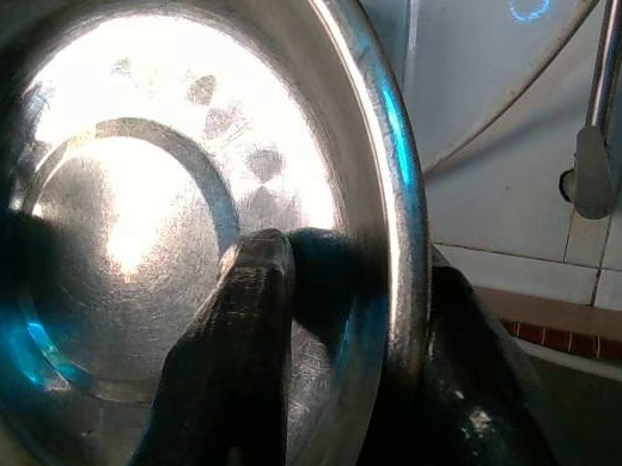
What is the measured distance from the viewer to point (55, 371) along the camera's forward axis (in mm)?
136

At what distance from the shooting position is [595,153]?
1.211ft

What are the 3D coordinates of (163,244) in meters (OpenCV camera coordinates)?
(-0.038, 0.003, 0.121)

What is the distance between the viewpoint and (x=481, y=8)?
436 mm

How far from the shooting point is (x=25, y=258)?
0.139 meters

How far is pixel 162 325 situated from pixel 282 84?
0.065 meters

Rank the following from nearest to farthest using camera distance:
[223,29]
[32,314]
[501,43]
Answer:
[223,29], [32,314], [501,43]

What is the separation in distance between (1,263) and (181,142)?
0.232 ft

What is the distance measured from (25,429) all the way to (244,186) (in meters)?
0.100

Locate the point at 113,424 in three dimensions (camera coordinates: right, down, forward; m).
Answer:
(-0.053, 0.052, 0.127)

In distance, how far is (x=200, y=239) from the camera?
117 mm

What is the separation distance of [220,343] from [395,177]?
32 mm

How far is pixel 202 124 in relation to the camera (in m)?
0.118

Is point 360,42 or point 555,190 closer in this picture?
point 360,42

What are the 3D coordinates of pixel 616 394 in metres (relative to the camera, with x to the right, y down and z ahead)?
(0.230, 0.122, 0.370)

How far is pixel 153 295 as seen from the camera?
0.397 ft

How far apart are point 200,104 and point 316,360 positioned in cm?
6.7

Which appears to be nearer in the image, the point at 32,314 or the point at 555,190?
the point at 32,314

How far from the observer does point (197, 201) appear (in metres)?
0.118

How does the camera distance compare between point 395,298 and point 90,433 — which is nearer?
point 395,298

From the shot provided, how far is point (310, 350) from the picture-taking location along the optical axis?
0.103 metres

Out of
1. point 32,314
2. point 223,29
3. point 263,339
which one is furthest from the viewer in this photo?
point 32,314

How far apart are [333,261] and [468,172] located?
401 millimetres
